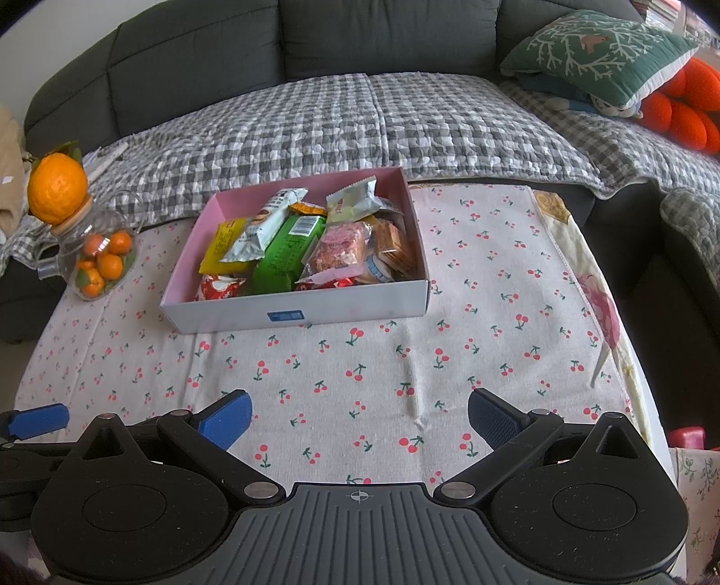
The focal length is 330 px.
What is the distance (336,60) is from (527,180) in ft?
1.923

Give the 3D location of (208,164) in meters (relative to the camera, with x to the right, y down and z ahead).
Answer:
(-0.226, -0.217, 0.427)

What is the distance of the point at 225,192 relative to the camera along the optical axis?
1.309ft

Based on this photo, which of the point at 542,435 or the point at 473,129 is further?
the point at 473,129

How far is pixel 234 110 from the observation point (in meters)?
0.622

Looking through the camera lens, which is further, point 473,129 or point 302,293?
point 473,129

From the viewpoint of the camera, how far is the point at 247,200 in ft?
1.348

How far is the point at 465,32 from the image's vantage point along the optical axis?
60.1 cm

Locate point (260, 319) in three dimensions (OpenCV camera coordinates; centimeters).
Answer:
(-9.1, 0.8, 29.7)

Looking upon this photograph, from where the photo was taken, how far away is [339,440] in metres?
0.236

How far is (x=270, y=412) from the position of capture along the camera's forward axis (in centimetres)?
25.5

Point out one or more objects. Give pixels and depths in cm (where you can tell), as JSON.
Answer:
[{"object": "green cushion", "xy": [590, 50]}, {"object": "pink-lined white box", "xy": [297, 315], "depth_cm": 29.3}]

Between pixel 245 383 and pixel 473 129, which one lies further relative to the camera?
pixel 473 129

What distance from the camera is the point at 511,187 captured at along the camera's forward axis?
0.394 m

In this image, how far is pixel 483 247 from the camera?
0.346 m

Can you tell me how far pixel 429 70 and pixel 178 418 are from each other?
0.891 metres

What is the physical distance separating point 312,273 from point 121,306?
29.9cm

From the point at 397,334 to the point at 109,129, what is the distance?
1122 mm
